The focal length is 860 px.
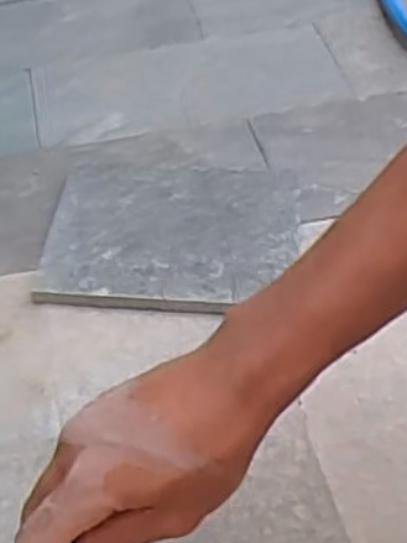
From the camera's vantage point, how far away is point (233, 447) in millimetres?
370

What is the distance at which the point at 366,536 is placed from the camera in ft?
1.638

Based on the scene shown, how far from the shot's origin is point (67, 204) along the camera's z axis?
68.6cm

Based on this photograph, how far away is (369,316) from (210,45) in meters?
0.559

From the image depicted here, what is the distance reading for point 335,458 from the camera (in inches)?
21.08

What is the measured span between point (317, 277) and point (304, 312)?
0.017m

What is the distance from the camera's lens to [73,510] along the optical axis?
36.3cm

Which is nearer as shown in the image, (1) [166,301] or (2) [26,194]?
(1) [166,301]

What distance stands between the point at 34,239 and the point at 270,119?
24.6cm

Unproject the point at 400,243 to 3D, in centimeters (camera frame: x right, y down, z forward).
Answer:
(8.3, -1.2, 37.0)

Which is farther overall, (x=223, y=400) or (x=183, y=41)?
(x=183, y=41)

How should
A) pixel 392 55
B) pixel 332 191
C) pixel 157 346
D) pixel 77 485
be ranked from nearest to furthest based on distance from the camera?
1. pixel 77 485
2. pixel 157 346
3. pixel 332 191
4. pixel 392 55

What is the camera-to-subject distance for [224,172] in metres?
0.711

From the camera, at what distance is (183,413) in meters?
0.368

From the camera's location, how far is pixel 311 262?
38.3cm

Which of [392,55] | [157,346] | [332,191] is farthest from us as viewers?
[392,55]

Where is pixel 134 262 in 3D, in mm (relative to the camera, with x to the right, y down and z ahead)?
(-52, -7, 640)

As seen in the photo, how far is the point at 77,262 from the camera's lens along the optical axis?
640mm

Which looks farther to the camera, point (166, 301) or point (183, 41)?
point (183, 41)

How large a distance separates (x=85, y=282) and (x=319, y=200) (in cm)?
19.9

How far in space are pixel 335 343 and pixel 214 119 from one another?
44.2cm

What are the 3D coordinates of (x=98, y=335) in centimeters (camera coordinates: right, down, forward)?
(-7.5, 4.6, 61.0)

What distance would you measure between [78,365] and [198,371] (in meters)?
0.226
